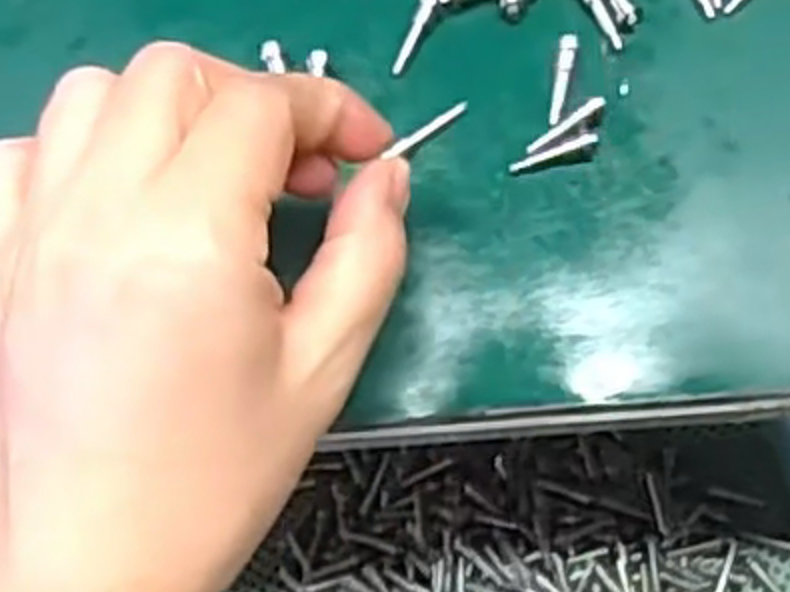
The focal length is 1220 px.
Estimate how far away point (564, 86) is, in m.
0.328
